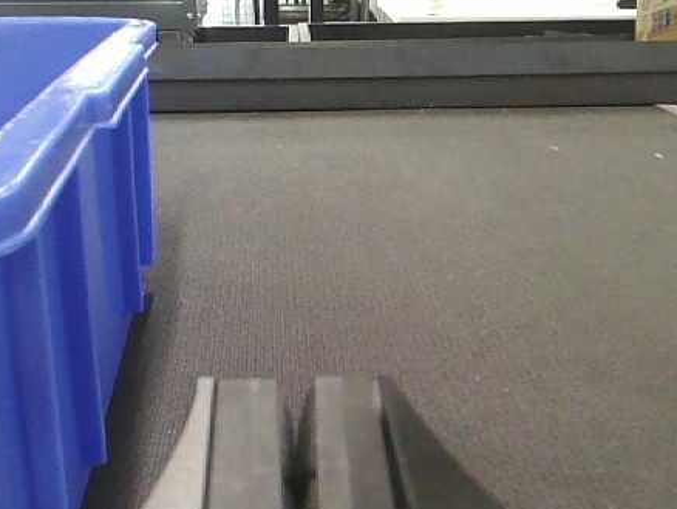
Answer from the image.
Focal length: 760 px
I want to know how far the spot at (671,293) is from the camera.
The spot at (671,293) sits about 50.9 cm away.

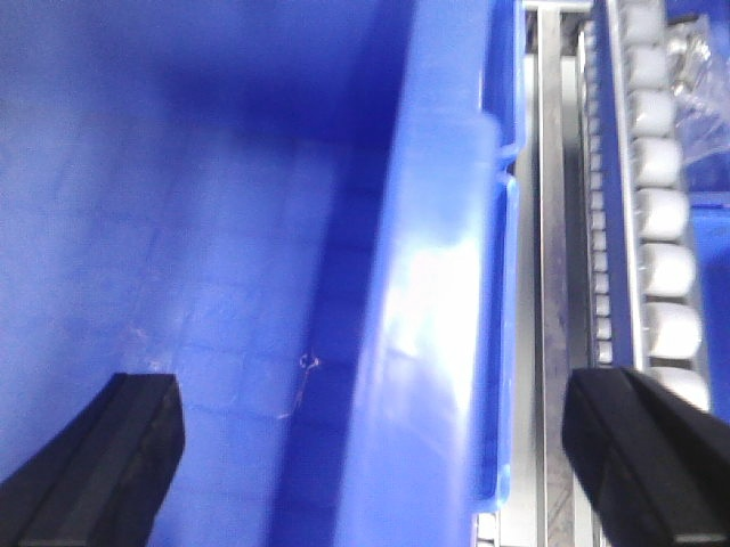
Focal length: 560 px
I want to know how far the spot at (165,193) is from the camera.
The spot at (165,193) sits about 30.2 cm away.

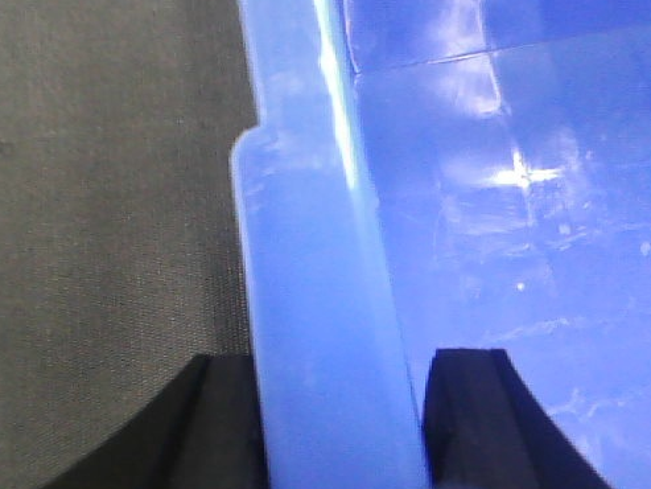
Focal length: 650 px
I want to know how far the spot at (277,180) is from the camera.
The spot at (277,180) sits about 9.6 cm away.

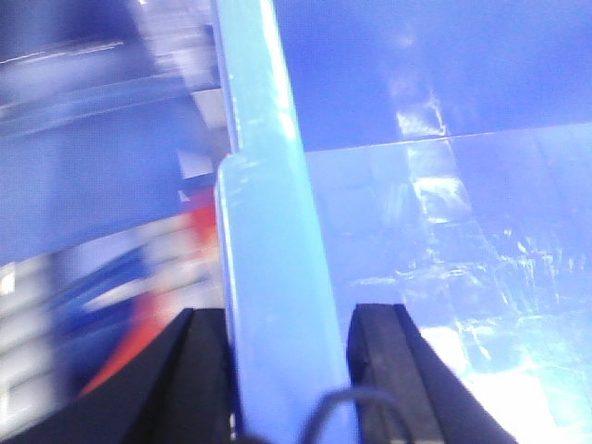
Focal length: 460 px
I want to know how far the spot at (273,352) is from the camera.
The spot at (273,352) sits about 9.2 cm away.

